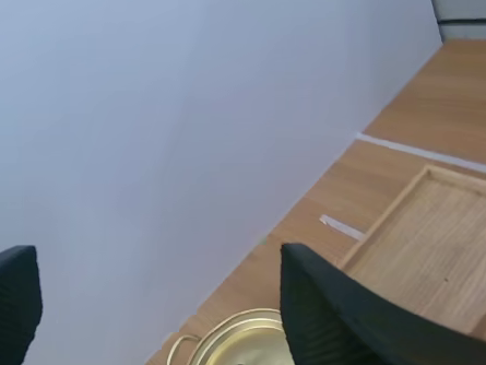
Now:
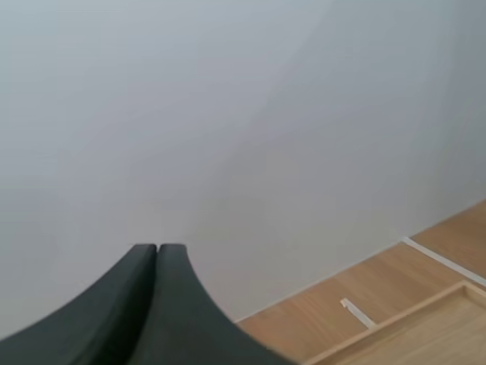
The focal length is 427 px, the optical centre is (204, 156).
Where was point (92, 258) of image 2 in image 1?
[68, 280]
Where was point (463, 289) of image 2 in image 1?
[428, 172]
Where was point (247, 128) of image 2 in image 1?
[180, 87]
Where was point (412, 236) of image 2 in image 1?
[364, 130]
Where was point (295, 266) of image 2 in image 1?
[267, 201]
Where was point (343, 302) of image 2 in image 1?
[323, 219]
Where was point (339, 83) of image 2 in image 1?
[258, 5]
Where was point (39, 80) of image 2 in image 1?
out of view
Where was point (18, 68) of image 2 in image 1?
out of view
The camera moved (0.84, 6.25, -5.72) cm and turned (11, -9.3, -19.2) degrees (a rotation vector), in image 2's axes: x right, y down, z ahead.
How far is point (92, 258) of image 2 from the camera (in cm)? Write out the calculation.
In image 1: (68, 280)
Lens distortion: small
Without the rotation = (68, 280) rotated by (-11, 9.3, 19.2) degrees = (87, 323)
Disparity in y = 323 - 258 = 65 px
Pixels from centre = 323 - 156 = 167 px
Depth = (focal length * move down - pixels from centre * move ahead) / disparity = (427 * 6.25 - 167 * (-5.72)) / 65 = (2668.75 - (-955.24)) / 65 = 3623.99 / 65 = 55.8 cm
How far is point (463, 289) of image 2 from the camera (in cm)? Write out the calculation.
In image 1: (428, 172)
Lens distortion: small
Without the rotation = (428, 172) rotated by (-11, 9.3, 19.2) degrees = (502, 359)
Disparity in y = 359 - 289 = 70 px
Pixels from centre = 359 - 156 = 203 px
Depth = (focal length * move down - pixels from centre * move ahead) / disparity = (427 * 6.25 - 203 * (-5.72)) / 70 = (2668.75 - (-1161.16)) / 70 = 3829.91 / 70 = 54.7 cm
